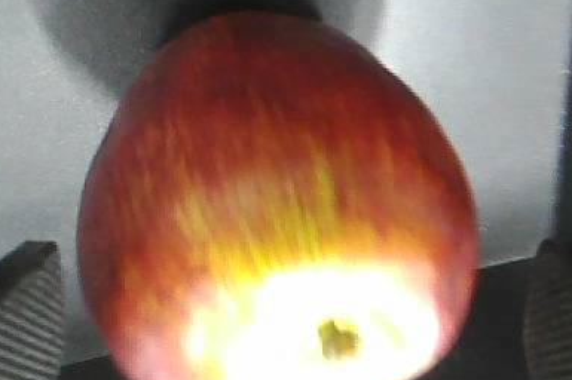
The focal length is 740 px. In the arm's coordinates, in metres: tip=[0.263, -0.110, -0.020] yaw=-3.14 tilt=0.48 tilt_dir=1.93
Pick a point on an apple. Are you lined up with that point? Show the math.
Apple: at (277, 220)
Where the gripper would land: (297, 304)
Error right in the image ≈ -0.002 m
Error up in the image ≈ 0.017 m
Image right, in the arm's axes = (cos(yaw), sin(yaw)) = (cos(-3.14), sin(-3.14)) = (-1.000, -0.002)
Image up, in the arm's axes = (-sin(yaw), cos(yaw)) = (0.002, -1.000)
Move = error right * image right + error up * image up = -0.002 * (-1.000, -0.002) + 0.017 * (0.002, -1.000) = (0.002, -0.017) m
New position = tip + move = (0.263, -0.110) + (0.002, -0.017) = (0.265, -0.127) m
Length of the move = sqrt(0.002^2 + (-0.017)^2) = 0.017 m
Lined up (within 0.02 m)? 0.017 < 0.02, so yes
